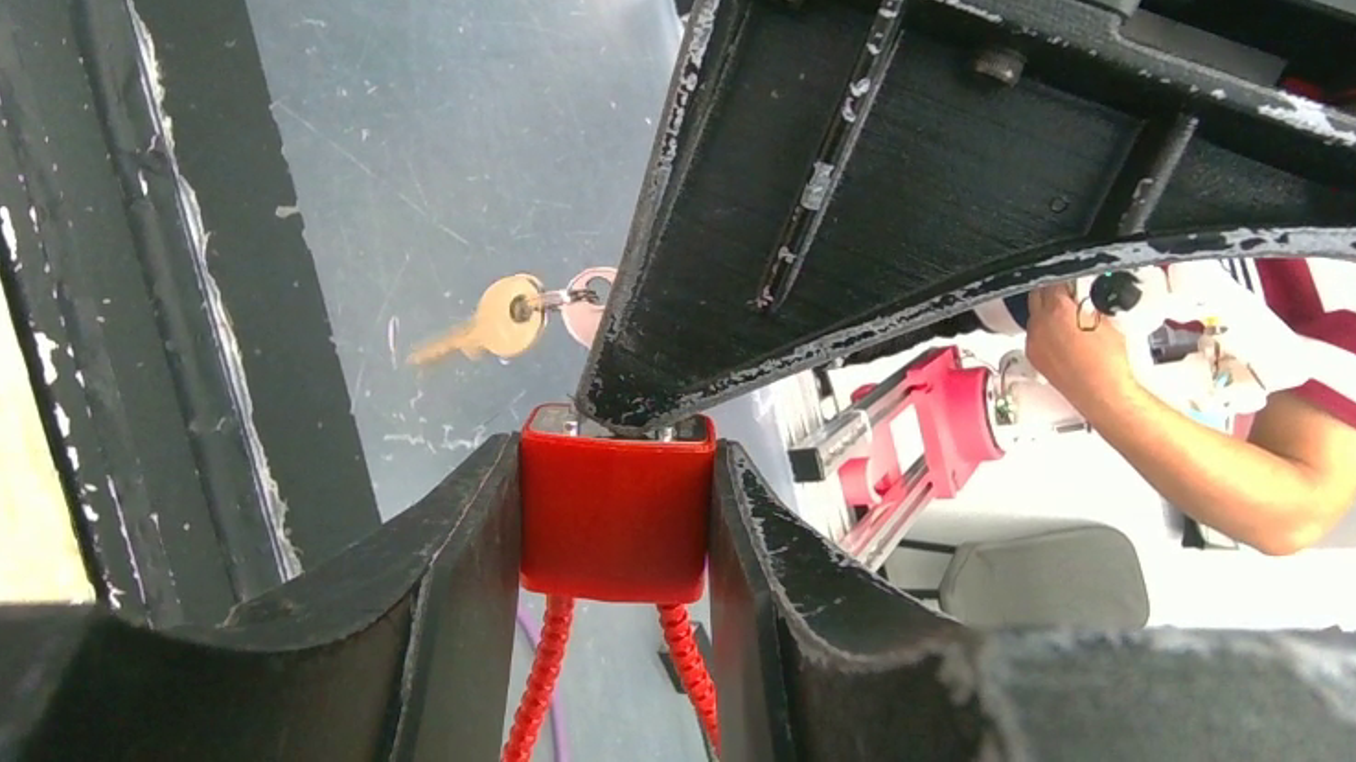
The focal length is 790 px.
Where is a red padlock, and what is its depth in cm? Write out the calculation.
Position in the image: (591, 484)
Edge pixels: (605, 601), (618, 439)
Apparent size = √((618 − 605)² + (601 − 439)²) = 163 px
Actual size ≈ 2.5 cm
Depth = focal length × actual size ÷ apparent size = 790 × 2.5 ÷ 163 = 12.1 cm
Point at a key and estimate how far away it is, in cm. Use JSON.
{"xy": [503, 328], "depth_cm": 45.1}
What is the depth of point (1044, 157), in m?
0.106
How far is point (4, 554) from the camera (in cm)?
26.1
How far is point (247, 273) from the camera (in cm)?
33.7
